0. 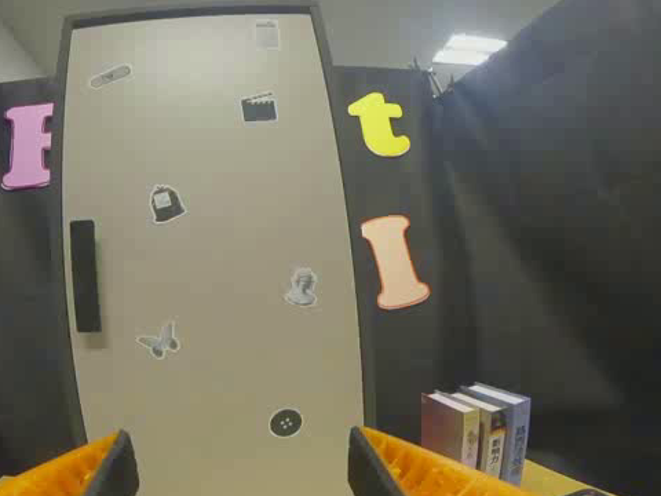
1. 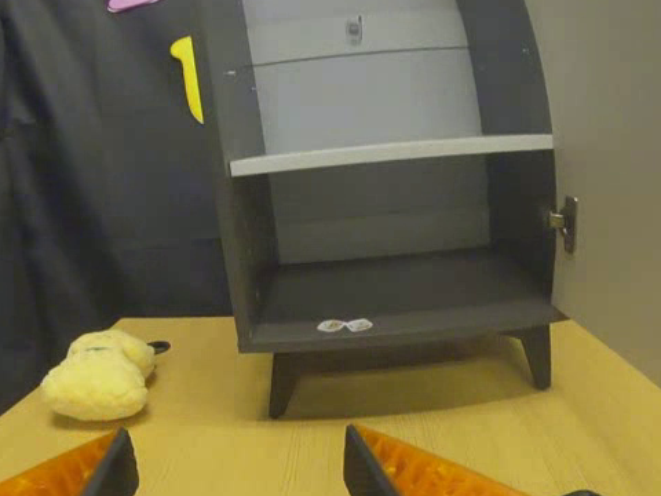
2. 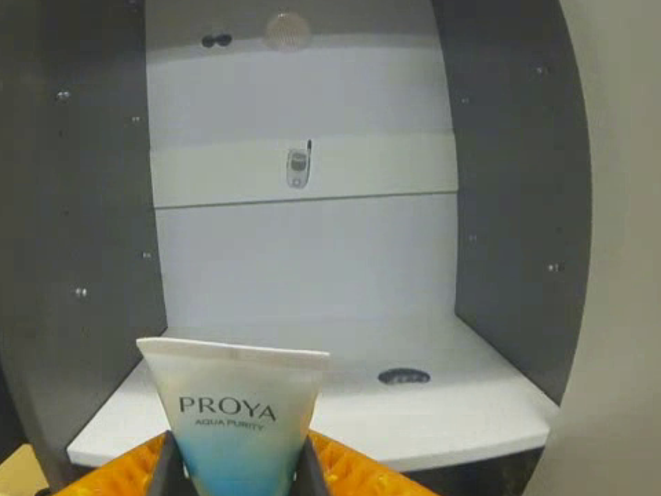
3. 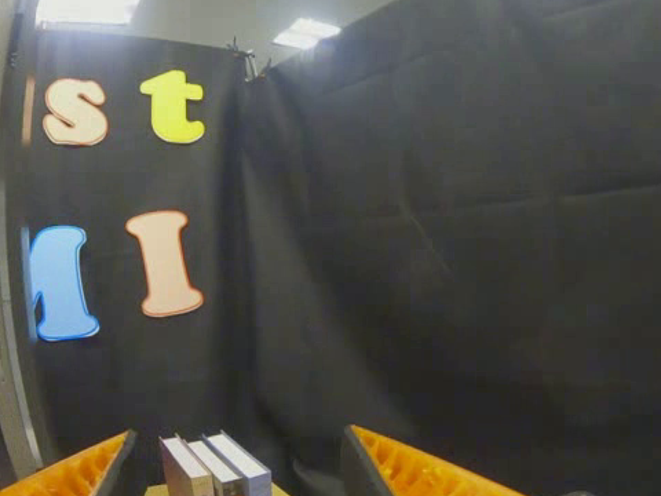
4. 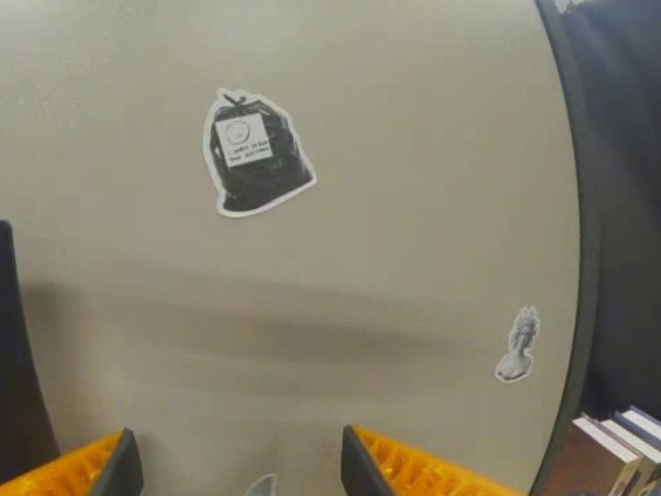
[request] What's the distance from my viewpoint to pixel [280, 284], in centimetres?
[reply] Depth: 16.3 cm.
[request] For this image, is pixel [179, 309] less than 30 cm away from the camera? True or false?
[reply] true
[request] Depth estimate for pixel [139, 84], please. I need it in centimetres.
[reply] Looks like 14.0 cm.
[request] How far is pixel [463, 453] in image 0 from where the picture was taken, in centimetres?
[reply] I'd say 53.4 cm.
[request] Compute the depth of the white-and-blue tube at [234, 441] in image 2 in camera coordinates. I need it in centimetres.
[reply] Depth: 11.4 cm.
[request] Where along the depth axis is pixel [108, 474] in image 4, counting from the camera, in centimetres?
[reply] Somewhere near 10.3 cm.
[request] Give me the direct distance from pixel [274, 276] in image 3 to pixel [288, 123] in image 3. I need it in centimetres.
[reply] It comes to 45.0 cm.
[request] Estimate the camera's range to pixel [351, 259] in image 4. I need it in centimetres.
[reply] Somewhere near 17.4 cm.
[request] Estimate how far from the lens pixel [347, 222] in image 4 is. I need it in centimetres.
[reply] The depth is 17.3 cm.
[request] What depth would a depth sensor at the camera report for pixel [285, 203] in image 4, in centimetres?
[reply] About 16.3 cm from the camera.
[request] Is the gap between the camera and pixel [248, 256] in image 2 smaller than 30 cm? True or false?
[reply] false
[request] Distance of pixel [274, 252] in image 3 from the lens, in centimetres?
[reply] That's 110.8 cm.
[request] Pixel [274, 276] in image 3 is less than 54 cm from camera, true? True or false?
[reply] false
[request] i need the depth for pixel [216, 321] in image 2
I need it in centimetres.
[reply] It's roughly 49.5 cm from the lens.
